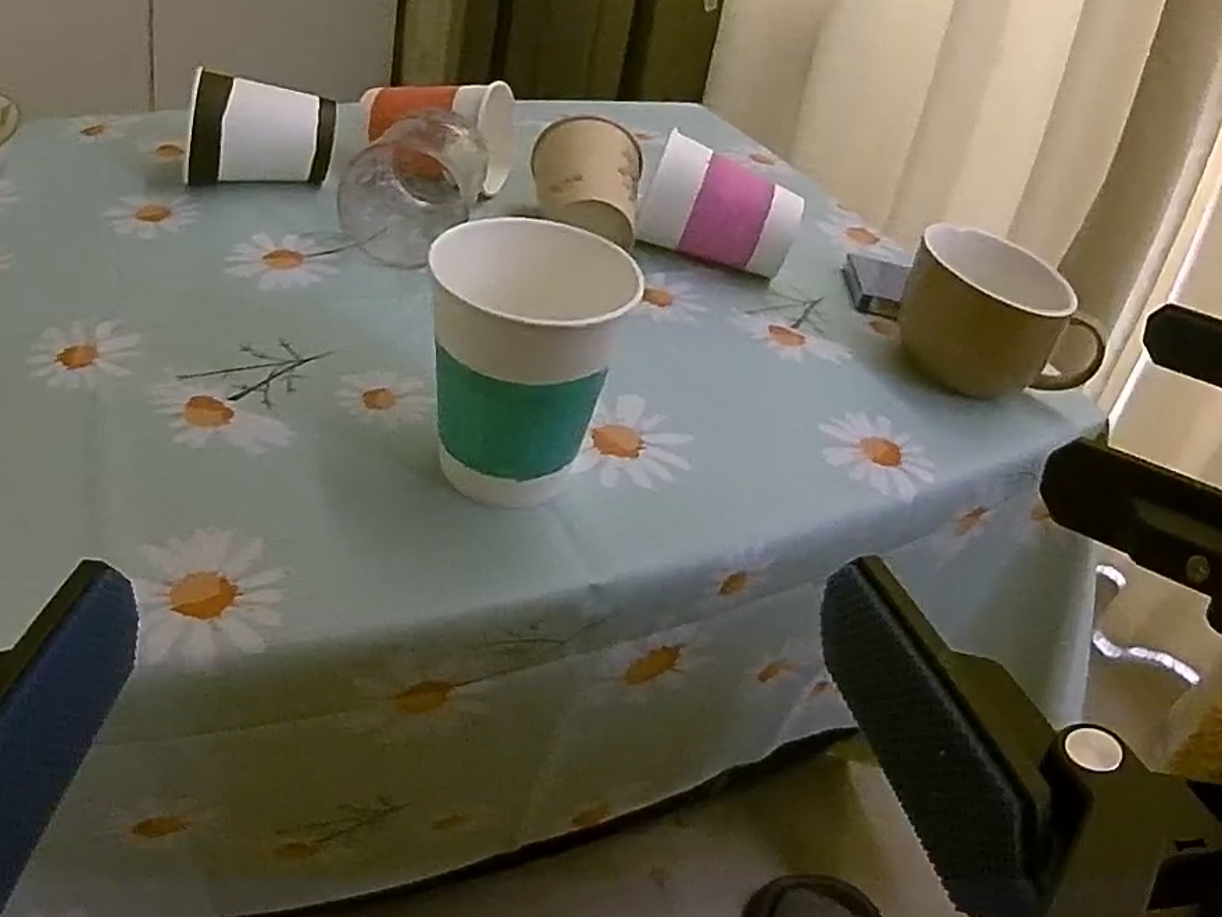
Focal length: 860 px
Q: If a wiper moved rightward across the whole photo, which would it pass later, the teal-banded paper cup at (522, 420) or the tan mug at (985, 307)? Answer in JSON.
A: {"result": "the tan mug"}
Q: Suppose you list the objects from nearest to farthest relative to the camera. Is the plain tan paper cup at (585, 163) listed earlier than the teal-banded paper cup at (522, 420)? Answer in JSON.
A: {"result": "no"}
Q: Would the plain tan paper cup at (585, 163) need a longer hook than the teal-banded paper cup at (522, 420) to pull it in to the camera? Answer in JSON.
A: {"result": "yes"}
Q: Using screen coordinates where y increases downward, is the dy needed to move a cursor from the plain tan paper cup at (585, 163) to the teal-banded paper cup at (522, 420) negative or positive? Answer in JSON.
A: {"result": "positive"}
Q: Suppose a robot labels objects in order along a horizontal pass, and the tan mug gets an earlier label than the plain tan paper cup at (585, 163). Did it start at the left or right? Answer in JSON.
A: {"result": "right"}
